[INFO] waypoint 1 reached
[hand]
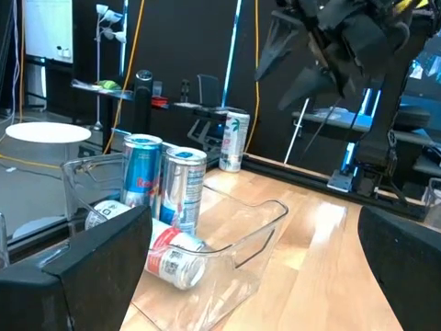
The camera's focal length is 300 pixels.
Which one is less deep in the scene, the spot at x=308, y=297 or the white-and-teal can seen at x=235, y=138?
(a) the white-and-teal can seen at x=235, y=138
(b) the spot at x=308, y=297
(b)
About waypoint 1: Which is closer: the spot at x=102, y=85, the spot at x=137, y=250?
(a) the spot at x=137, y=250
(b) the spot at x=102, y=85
(a)
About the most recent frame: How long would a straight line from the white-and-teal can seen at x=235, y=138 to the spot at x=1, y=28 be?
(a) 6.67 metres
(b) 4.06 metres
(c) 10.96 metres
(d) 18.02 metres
(b)
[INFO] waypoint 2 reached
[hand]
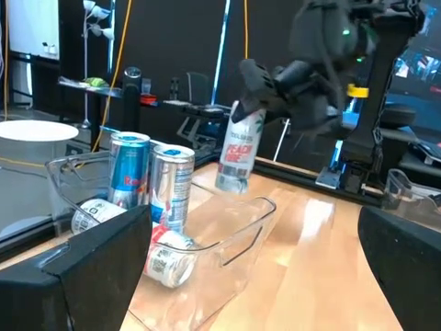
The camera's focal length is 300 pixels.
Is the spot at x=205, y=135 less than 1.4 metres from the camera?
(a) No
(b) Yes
(a)
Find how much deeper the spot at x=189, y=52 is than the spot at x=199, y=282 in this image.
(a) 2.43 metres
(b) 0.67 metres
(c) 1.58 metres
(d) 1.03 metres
(a)
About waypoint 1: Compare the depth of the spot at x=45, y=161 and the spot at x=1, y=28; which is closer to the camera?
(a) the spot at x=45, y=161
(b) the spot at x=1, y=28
(a)
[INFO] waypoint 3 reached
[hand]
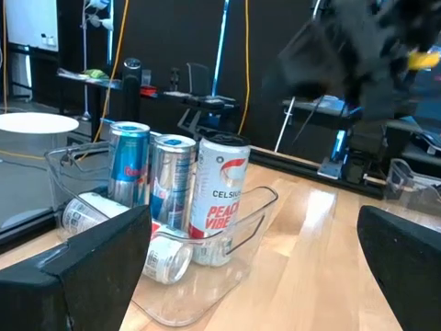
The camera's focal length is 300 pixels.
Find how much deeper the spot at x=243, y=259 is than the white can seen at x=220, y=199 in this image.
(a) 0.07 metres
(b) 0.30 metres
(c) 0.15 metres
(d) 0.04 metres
(a)
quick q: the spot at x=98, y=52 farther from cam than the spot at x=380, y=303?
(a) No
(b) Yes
(b)
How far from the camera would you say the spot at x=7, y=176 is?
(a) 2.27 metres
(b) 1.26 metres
(a)
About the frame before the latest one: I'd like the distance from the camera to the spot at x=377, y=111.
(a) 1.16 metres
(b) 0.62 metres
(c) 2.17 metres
(b)
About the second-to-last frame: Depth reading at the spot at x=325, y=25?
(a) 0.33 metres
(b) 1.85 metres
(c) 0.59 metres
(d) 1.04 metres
(a)
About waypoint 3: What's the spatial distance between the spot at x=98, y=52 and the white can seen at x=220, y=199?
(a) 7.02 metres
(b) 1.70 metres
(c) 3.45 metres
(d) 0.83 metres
(c)
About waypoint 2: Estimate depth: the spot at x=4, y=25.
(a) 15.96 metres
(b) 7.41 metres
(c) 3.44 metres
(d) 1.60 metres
(c)
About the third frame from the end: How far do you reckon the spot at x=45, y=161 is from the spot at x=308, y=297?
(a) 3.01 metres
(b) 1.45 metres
(a)
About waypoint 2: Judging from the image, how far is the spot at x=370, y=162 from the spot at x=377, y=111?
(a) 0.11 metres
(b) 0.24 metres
(a)
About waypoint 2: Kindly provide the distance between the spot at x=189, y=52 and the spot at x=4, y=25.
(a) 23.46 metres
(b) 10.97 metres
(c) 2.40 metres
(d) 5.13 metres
(c)
